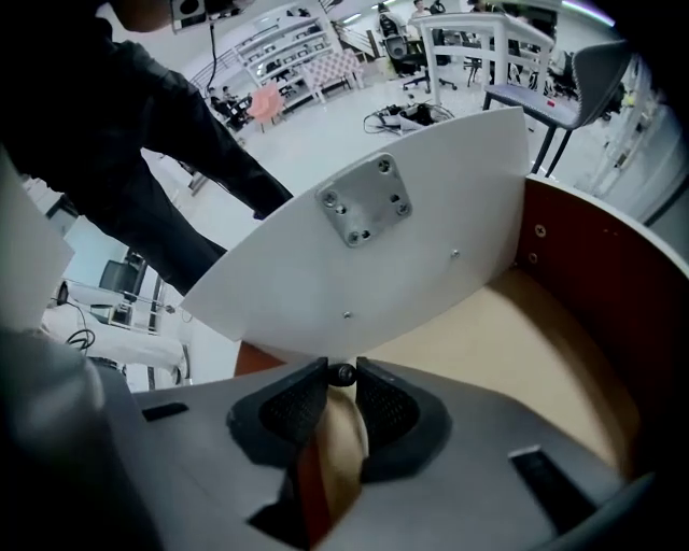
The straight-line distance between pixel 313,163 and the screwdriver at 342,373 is 4.9 feet.
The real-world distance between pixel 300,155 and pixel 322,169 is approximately 1.7 feet.
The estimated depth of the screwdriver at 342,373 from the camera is 0.3 feet.
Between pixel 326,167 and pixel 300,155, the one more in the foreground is pixel 326,167.
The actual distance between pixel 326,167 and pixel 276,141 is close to 5.0 feet.
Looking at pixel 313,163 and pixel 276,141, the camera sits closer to pixel 313,163.
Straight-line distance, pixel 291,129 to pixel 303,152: 3.8 feet.
